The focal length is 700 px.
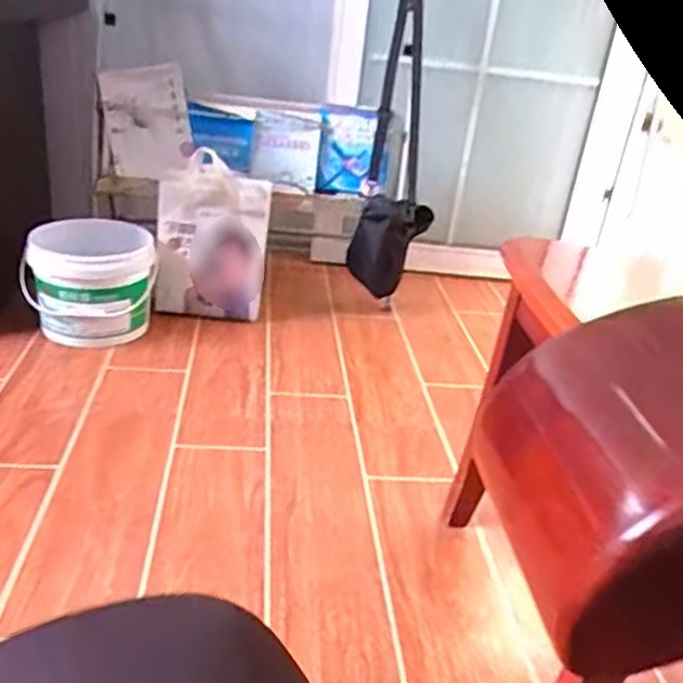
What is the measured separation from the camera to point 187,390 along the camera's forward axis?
122.6 centimetres

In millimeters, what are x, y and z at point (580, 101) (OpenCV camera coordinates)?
(776, -779, 2263)

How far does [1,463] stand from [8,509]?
91 mm

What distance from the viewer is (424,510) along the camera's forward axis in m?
1.01

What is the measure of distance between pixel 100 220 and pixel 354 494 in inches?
31.44

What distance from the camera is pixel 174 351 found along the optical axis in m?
1.32

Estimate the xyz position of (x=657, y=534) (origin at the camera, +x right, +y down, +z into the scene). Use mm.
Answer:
(82, 50, 182)

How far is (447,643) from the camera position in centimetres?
81.1

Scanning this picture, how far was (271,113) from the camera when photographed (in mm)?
1460

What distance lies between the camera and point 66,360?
1251mm

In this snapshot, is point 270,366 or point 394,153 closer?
point 270,366

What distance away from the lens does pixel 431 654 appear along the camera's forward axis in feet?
2.60

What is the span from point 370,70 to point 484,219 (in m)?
0.56

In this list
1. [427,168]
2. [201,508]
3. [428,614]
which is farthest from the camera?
[427,168]

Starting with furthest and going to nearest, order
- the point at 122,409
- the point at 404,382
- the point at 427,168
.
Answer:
1. the point at 427,168
2. the point at 404,382
3. the point at 122,409

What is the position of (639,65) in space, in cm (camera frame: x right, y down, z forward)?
(71.9, -66.7, 168.6)

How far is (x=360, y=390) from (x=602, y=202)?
0.95m

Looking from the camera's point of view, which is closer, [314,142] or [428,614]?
[428,614]

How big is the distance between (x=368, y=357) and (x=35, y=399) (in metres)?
0.61

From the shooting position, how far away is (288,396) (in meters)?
1.24

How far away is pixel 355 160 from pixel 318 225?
30.5 centimetres

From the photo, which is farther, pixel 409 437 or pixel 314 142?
pixel 314 142

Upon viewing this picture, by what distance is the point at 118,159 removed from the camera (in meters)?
1.40
